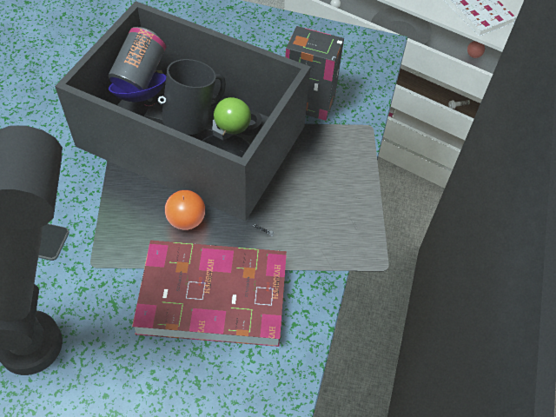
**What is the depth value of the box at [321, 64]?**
Approx. 127 cm.

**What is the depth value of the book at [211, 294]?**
Approx. 113 cm.

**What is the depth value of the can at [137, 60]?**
Approx. 125 cm.

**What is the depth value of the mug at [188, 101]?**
Approx. 123 cm.

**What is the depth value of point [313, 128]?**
Approx. 138 cm.

